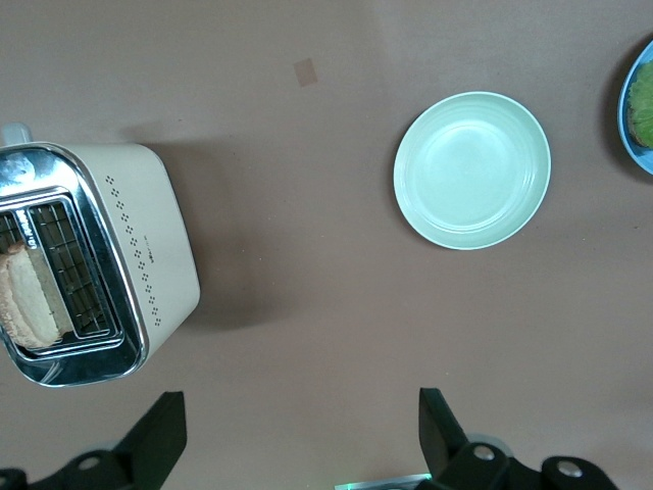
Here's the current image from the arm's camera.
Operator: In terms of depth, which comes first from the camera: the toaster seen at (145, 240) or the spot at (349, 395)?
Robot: The toaster seen at (145, 240).
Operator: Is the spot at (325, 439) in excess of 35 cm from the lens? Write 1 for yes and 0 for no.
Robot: 1
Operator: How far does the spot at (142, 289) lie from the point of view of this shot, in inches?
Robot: ~16 in.
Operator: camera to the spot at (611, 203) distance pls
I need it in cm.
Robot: ~53 cm.
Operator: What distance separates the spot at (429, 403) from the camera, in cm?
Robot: ~14 cm.
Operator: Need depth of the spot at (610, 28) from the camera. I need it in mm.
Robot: ~475 mm.
